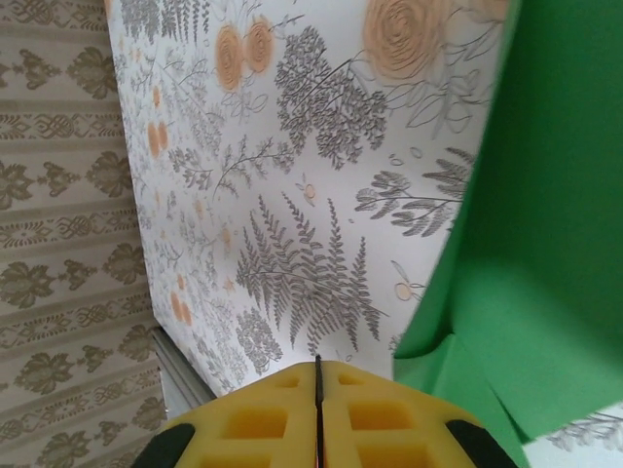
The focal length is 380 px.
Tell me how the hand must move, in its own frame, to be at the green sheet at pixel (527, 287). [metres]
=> Approximately 0.066 m to the right, 0.006 m up and 0.031 m forward.
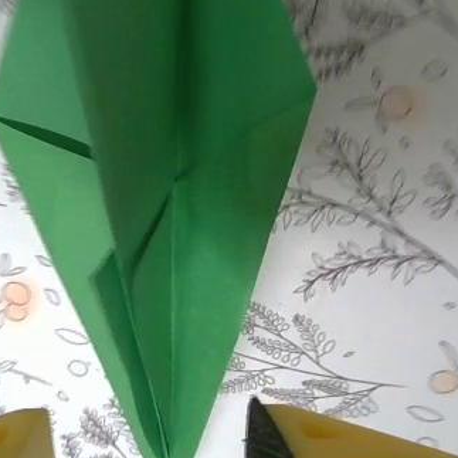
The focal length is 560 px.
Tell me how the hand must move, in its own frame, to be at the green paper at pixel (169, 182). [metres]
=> Approximately 0.006 m to the right, 0.014 m up and 0.081 m forward.
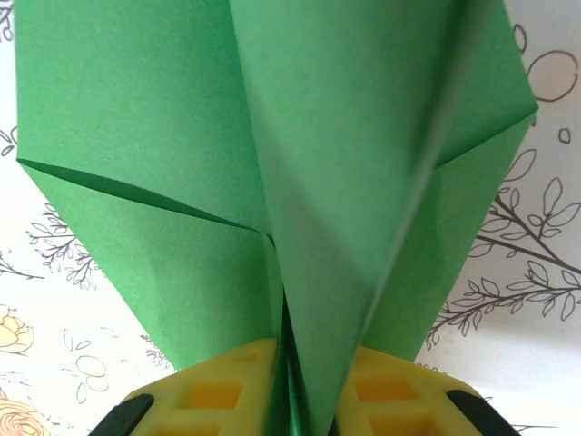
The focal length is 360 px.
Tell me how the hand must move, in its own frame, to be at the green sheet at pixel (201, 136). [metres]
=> Approximately 0.020 m to the left, 0.056 m up and 0.004 m forward.
